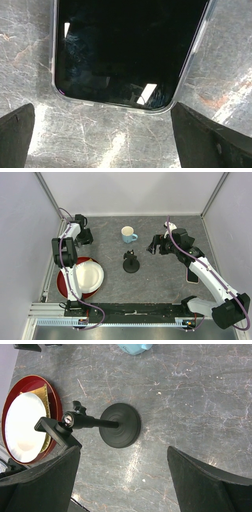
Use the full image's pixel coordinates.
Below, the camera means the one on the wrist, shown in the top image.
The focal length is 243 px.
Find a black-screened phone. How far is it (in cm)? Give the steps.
Location: (133, 15)
Endpoints: (51, 18), (206, 22)
Apparent size = √((206 - 51)² + (22 - 18)²) = 155 px
Real size ≈ 7.9 cm
Depth = focal length · real size / apparent size = 243 · 7.9 / 155 = 12.4 cm
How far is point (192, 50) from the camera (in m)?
0.13
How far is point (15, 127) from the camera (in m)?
0.12
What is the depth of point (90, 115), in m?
0.16
